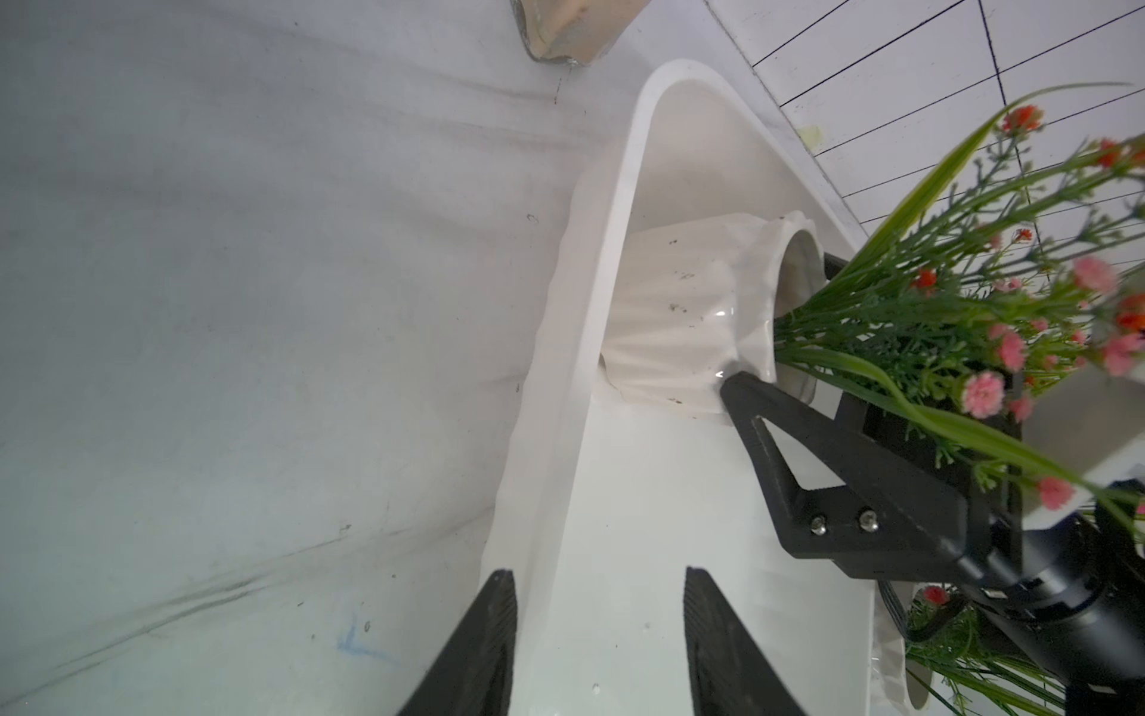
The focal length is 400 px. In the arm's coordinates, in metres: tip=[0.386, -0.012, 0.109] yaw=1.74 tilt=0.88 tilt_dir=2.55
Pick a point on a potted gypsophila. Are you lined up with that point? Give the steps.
Potted gypsophila: pixel (968, 309)
Where the gripper would land if lowered straight down: (542, 560)
Gap right in the image ≈ 0.088 m
Gap up in the image ≈ 0.065 m
Image right, in the arm's axes = (cos(yaw), sin(yaw)) = (cos(1.74), sin(1.74)) = (-0.168, 0.986)
Image up, in the arm's axes = (-sin(yaw), cos(yaw)) = (-0.986, -0.168)
Move = gap right × image right + gap up × image up = 0.088 × (-0.168, 0.986) + 0.065 × (-0.986, -0.168) = (-0.079, 0.076) m
Goal = tip + move = (0.386, -0.012) + (-0.079, 0.076) = (0.307, 0.064) m
Length of the move = √((-0.079)² + 0.076²) = 0.110 m
Lined up (within 0.02 m)? 0.110 ≥ 0.02, so no
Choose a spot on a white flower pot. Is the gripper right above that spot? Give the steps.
White flower pot: pixel (709, 277)
Where the gripper would land if lowered straight down: (542, 560)
Gap right in the image ≈ 0.064 m
Gap up in the image ≈ 0.085 m
Image right, in the arm's axes = (cos(yaw), sin(yaw)) = (cos(1.74), sin(1.74)) = (-0.168, 0.986)
Image up, in the arm's axes = (-sin(yaw), cos(yaw)) = (-0.986, -0.168)
Move = gap right × image right + gap up × image up = 0.064 × (-0.168, 0.986) + 0.085 × (-0.986, -0.168) = (-0.095, 0.049) m
Goal = tip + move = (0.386, -0.012) + (-0.095, 0.049) = (0.291, 0.037) m
Length of the move = √((-0.095)² + 0.049²) = 0.107 m
Lined up (within 0.02 m)? 0.107 ≥ 0.02, so no
